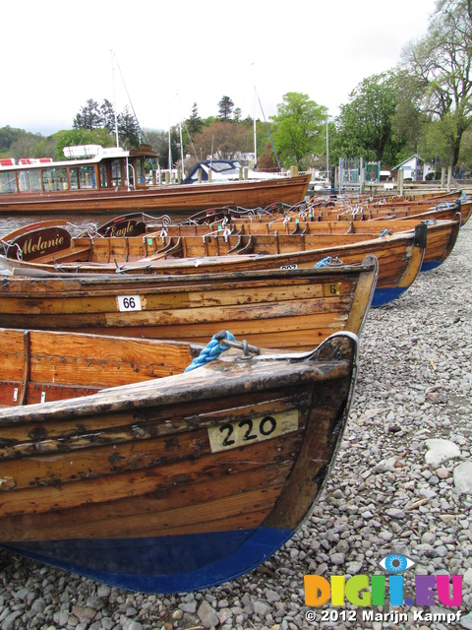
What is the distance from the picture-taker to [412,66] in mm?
34031

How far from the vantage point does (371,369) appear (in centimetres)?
604

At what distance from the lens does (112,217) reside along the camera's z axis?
868 inches

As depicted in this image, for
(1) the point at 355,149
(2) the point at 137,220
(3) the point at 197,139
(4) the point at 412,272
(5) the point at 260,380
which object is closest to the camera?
(5) the point at 260,380

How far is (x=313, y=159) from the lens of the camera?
6512 centimetres

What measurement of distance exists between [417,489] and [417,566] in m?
0.81

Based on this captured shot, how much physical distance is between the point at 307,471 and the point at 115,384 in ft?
5.33

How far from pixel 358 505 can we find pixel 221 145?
61.8 metres

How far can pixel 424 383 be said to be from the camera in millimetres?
5508

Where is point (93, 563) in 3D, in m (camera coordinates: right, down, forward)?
(-0.84, 1.46, 2.79)

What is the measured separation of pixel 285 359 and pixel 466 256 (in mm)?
14302

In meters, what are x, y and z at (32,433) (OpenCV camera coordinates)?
(-0.99, 0.58, 2.31)

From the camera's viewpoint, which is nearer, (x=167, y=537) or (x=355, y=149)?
(x=167, y=537)

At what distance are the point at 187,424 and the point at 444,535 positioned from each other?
80.1 inches

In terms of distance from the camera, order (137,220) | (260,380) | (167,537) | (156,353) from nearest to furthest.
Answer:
(260,380), (167,537), (156,353), (137,220)

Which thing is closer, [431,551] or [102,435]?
[102,435]

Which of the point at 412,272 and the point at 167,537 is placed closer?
the point at 167,537

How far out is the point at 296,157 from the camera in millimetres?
61875

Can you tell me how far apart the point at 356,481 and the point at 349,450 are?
0.48 m

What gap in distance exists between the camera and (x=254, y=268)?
6.75m

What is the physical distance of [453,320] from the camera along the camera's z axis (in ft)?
26.0

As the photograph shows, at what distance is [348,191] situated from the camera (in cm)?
3431

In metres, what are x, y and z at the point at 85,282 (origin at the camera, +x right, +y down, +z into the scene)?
(-1.65, -0.36, 5.20)
